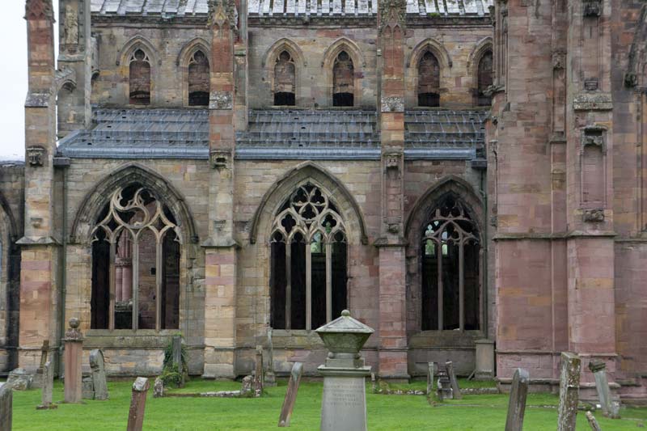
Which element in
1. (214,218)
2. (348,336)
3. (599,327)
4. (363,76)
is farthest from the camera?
(363,76)

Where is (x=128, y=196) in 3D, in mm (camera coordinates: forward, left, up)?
(33781, 5751, 571)

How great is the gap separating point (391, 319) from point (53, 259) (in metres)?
9.48

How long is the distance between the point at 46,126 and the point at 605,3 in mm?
15692

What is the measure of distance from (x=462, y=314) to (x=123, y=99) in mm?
13562

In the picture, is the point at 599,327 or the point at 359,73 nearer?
the point at 599,327

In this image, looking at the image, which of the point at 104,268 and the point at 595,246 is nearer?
the point at 595,246

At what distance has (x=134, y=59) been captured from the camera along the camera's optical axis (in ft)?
126

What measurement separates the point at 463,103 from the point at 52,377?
1877 cm

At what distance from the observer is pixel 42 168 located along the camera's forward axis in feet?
104

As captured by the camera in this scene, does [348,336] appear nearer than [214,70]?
Yes

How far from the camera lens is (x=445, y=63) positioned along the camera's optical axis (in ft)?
125

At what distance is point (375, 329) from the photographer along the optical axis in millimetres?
31969

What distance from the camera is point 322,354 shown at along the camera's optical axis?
1262 inches

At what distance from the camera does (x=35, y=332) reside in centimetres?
3125

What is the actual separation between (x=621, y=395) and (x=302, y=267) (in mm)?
17103

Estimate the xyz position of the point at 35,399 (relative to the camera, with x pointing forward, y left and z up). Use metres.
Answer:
(26.41, 6.64, -4.23)

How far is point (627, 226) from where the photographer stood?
81.6 feet

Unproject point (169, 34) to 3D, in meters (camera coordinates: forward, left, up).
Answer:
(38.38, 5.15, 6.06)

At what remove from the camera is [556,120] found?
26062 mm

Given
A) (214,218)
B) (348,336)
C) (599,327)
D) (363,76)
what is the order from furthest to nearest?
(363,76) → (214,218) → (599,327) → (348,336)

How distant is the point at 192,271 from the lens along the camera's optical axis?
3253cm

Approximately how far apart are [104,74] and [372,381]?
14.6m
